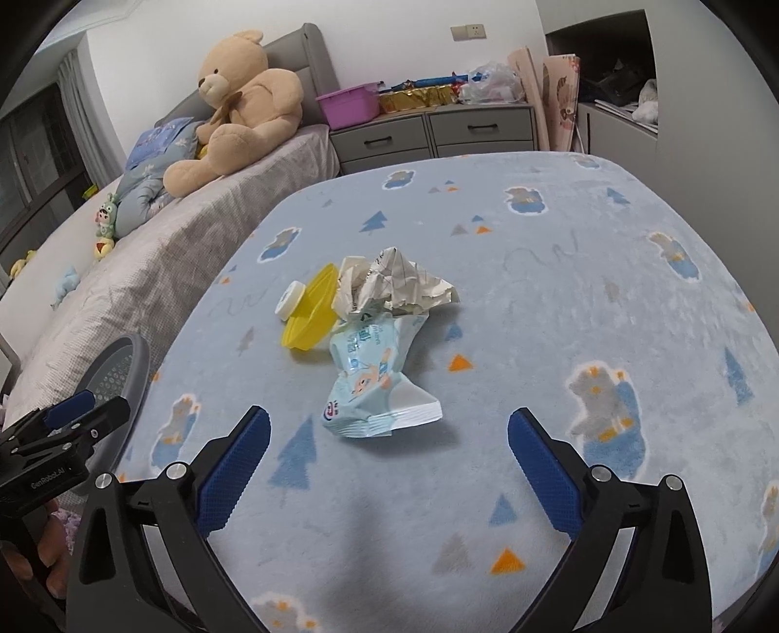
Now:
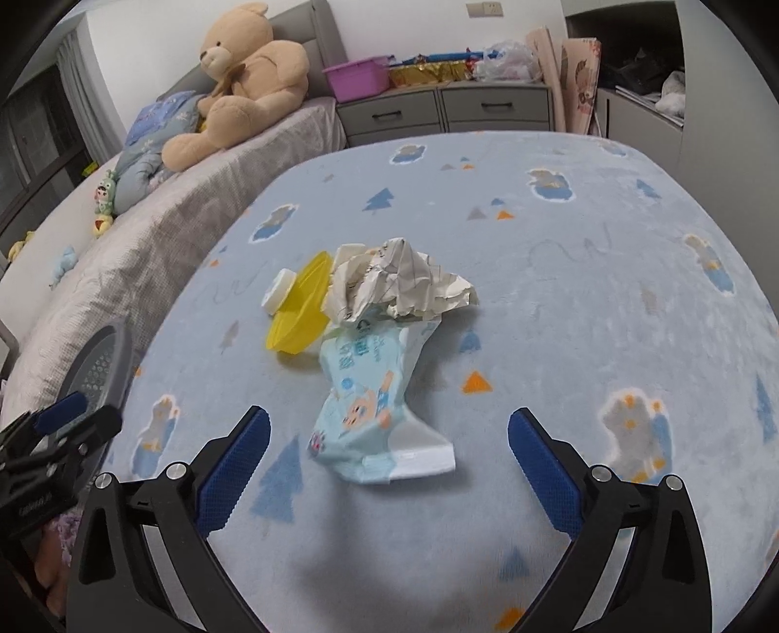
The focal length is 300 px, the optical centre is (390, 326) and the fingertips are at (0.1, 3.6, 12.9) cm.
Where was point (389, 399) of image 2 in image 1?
[388, 366]
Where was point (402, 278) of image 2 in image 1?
[395, 278]
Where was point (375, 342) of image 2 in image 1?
[375, 330]
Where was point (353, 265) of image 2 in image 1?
[356, 271]
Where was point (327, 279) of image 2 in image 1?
[335, 284]
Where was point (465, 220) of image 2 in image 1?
[449, 236]
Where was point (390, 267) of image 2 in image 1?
[385, 271]
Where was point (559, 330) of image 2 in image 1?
[530, 320]
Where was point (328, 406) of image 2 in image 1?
[338, 384]
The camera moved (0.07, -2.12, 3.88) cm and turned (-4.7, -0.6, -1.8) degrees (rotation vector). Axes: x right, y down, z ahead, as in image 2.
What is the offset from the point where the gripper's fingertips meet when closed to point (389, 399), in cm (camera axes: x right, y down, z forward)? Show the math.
Match in image 1: (388, 366)
Lens distortion: small
Without the rotation = (388, 366) rotated by (4.7, 0.6, 1.8) degrees = (390, 341)
Shift in y = 341 - 399 = -58 px
Pixels from centre = 341 - 326 = 15 px
Depth = (focal length · move down - pixels from centre · move ahead) / shift = (300 · (-2.12) - 15 · 3.88) / (-58) = (-636 - 58.2) / (-58) = -694.2 / (-58) = 12.0 cm
Right of the camera = (x - centre x) · depth / focal length = (389 - 390) · 12.0 / 300 = 0.0 cm
Down from the camera = (y - centre y) · depth / focal length = (399 - 326) · 12.0 / 300 = 2.9 cm
Offset = (right, down, depth) - fingertips = (0.0, 2.9, 12.0) - (0.1, 3.6, 12.9) = (-0.1, -0.7, -0.9) cm
If I closed now, would that point be between the fingertips? yes
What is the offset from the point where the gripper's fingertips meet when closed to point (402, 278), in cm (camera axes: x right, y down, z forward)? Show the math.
Match in image 1: (395, 278)
Lens distortion: small
Without the rotation = (395, 278) rotated by (4.7, 0.6, 1.8) degrees = (400, 253)
Shift in y = 253 - 278 = -25 px
Pixels from centre = 253 - 326 = -73 px
Depth = (focal length · move down - pixels from centre · move ahead) / shift = (300 · (-2.12) - (-73) · 3.88) / (-25) = (-636 - (-283.24)) / (-25) = -352.76 / (-25) = 14.1 cm
Right of the camera = (x - centre x) · depth / focal length = (402 - 390) · 14.1 / 300 = 0.6 cm
Down from the camera = (y - centre y) · depth / focal length = (278 - 326) · 14.1 / 300 = -2.3 cm
Offset = (right, down, depth) - fingertips = (0.6, -2.3, 14.1) - (0.1, 3.6, 12.9) = (0.5, -5.9, 1.2) cm
If I closed now, would that point be between the fingertips? no
